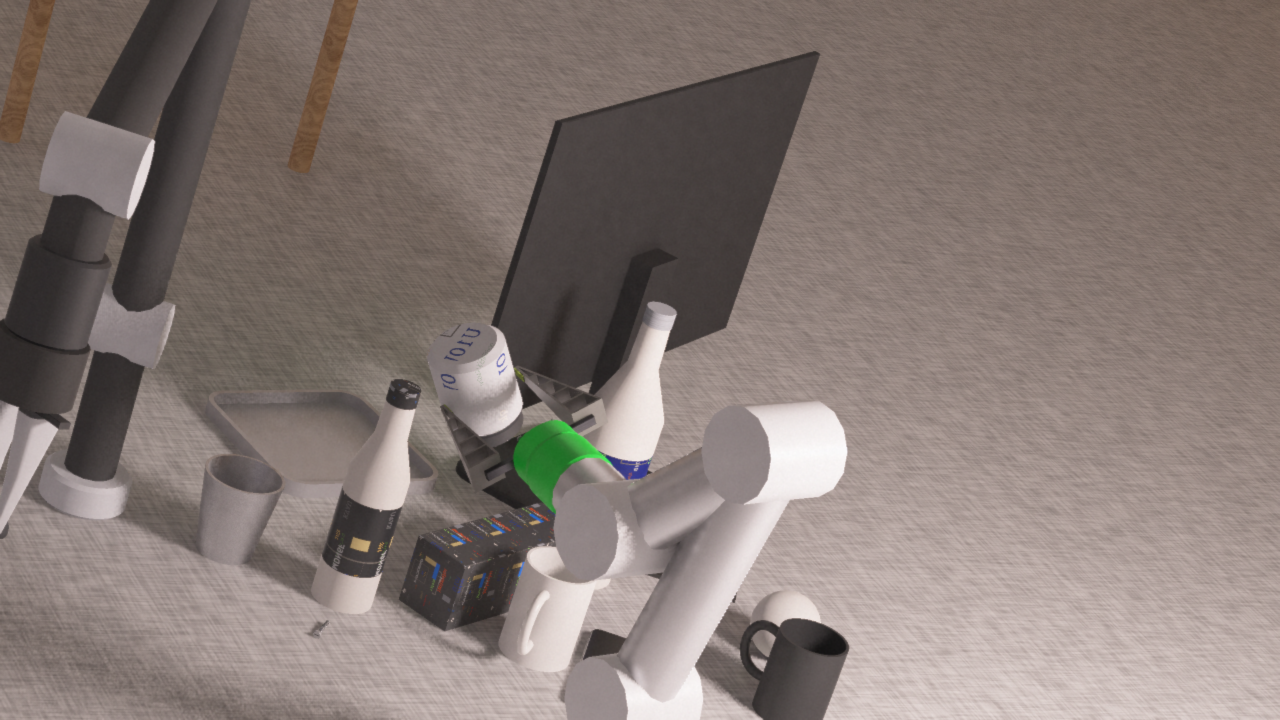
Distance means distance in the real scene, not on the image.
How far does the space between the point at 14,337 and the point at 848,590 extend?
1256 mm

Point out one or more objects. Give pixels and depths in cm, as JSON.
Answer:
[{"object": "bottle", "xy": [368, 508], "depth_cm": 325.7}, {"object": "mug", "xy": [545, 613], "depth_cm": 328.9}]

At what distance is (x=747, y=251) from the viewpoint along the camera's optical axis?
3844mm

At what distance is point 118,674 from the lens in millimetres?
3071

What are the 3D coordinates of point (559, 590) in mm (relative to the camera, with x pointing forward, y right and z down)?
(3279, -76, 218)

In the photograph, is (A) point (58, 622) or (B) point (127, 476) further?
(B) point (127, 476)

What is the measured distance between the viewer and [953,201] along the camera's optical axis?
16.293 ft

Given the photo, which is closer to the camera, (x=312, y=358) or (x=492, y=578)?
(x=492, y=578)

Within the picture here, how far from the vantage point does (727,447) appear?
9.323ft

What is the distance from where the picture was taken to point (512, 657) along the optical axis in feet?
10.878

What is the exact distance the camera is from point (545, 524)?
343.4 centimetres

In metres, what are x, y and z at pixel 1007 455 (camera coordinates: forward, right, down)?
(4.162, 0.441, 0.115)

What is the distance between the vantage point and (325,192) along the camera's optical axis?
4.262 meters

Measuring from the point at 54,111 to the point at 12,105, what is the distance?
15.3 cm

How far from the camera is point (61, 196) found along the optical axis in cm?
266.0

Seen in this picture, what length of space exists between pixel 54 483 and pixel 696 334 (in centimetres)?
82.4

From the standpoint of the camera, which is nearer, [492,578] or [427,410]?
[492,578]

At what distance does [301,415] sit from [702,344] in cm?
68.7
